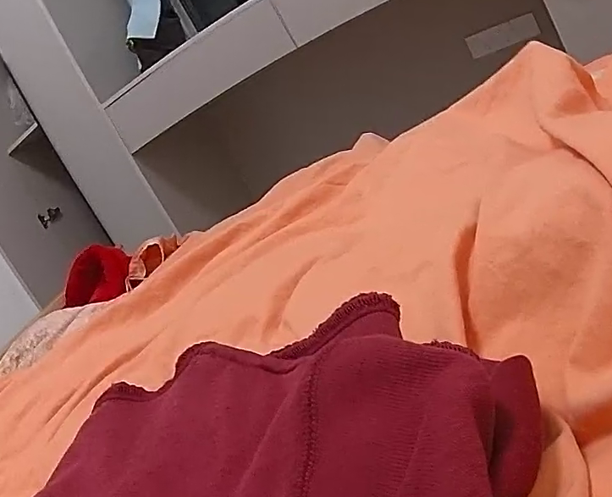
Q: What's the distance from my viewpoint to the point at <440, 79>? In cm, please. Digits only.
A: 221
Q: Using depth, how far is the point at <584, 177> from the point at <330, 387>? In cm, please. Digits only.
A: 16
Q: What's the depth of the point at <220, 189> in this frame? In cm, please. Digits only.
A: 247
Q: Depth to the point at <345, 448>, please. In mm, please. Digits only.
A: 151
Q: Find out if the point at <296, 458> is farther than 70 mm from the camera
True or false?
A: true
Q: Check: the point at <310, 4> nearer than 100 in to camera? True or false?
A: true
